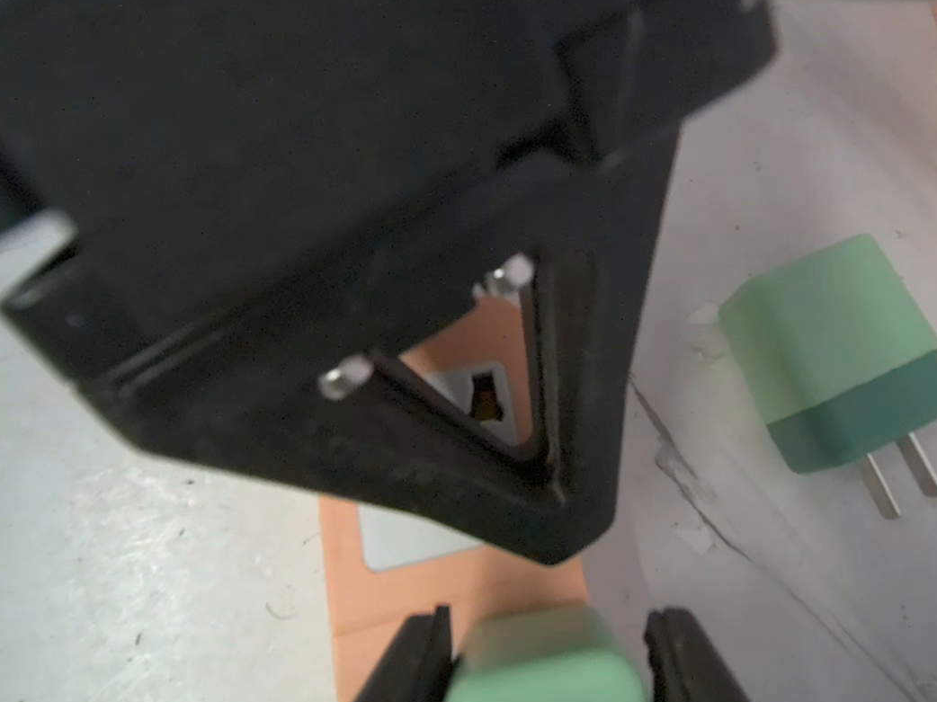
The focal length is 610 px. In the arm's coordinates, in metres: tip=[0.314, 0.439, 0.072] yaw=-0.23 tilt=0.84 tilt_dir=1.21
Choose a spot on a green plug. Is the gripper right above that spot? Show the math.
Green plug: at (546, 699)
Going straight down, the gripper lands at: (548, 646)
Error right in the picture ≈ -0.004 m
Error up in the picture ≈ -0.002 m
Picture right, in the arm's axes = (cos(yaw), sin(yaw)) = (cos(-0.23), sin(-0.23)) = (0.974, -0.228)
Picture up, in the arm's axes = (-sin(yaw), cos(yaw)) = (0.228, 0.974)
Move = error right × picture right + error up × picture up = -0.004 × (0.974, -0.228) + (-0.002) × (0.228, 0.974) = (-0.004, -0.001) m
New position = tip + move = (0.314, 0.439) + (-0.004, -0.001) = (0.310, 0.438) m
Distance to move = √((-0.004)² + (-0.001)²) = 0.004 m
Lined up (within 0.02 m)? 0.004 < 0.02, so yes
